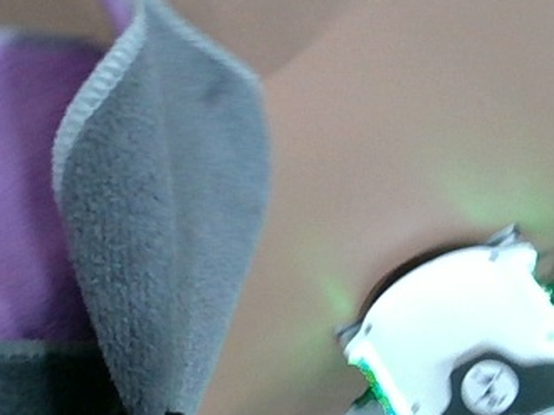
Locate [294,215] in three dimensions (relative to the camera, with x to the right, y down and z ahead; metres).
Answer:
(0.011, 0.006, 0.472)

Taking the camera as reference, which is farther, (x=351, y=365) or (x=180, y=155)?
(x=351, y=365)

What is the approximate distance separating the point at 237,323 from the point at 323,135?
201mm

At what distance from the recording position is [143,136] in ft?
0.486

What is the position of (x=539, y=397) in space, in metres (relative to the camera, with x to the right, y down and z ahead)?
(0.188, 0.138, 0.496)

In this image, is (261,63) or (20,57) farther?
(261,63)

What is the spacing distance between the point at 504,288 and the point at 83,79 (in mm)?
401

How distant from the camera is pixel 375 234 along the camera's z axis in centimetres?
52.5

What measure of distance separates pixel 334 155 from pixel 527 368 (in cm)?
22.6

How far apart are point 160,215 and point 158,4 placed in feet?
0.595

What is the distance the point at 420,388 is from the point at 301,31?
32.6 cm

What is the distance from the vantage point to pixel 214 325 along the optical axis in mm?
177

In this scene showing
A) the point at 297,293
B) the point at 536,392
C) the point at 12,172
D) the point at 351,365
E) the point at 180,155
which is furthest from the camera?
the point at 351,365

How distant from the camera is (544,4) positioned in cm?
41.1

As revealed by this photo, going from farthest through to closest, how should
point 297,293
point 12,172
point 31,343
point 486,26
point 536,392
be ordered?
point 297,293
point 536,392
point 486,26
point 12,172
point 31,343

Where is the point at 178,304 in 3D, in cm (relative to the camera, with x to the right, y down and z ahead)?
(-2.4, 2.4, 15.8)

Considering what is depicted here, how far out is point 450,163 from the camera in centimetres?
49.4

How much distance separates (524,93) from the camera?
46.5 centimetres

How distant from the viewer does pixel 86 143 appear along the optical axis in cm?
13.9

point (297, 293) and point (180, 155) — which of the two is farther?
point (297, 293)

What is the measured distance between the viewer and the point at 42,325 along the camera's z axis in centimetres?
17.5

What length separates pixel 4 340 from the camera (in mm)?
174

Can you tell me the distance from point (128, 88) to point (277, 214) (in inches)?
12.60
